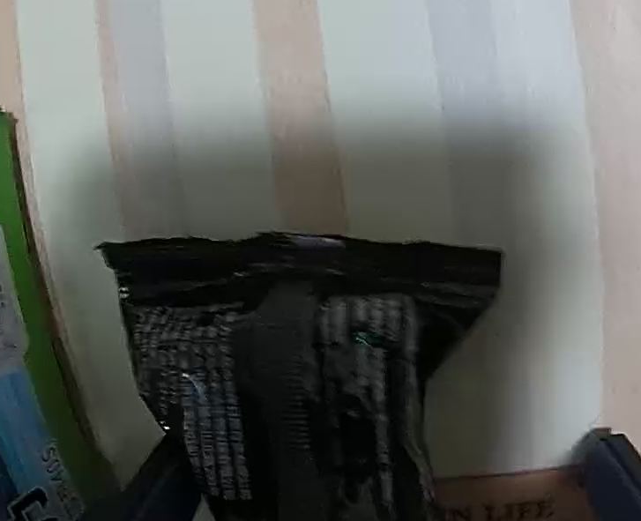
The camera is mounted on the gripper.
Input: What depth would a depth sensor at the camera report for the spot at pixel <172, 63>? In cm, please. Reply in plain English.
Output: From where the picture was taken, the spot at pixel <172, 63> is about 8.8 centimetres away.
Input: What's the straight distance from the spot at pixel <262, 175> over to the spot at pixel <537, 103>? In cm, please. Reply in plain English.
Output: The distance from the spot at pixel <262, 175> to the spot at pixel <537, 103> is 4.5 centimetres.
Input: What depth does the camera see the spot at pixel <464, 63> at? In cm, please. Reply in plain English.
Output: The range from the camera to the spot at pixel <464, 63> is 7.7 centimetres.
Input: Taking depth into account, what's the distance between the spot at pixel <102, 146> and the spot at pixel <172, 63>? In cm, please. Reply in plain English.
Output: The Euclidean distance from the spot at pixel <102, 146> to the spot at pixel <172, 63> measures 2.1 centimetres.
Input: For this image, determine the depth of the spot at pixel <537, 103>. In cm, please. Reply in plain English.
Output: The photo places the spot at pixel <537, 103> at a depth of 7.5 centimetres.
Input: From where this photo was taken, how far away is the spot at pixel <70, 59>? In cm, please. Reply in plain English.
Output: The estimated depth of the spot at pixel <70, 59> from the camera is 9.3 centimetres.
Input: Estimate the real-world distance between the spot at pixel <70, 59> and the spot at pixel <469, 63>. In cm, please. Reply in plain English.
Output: The vector from the spot at pixel <70, 59> to the spot at pixel <469, 63> has a length of 7.3 centimetres.
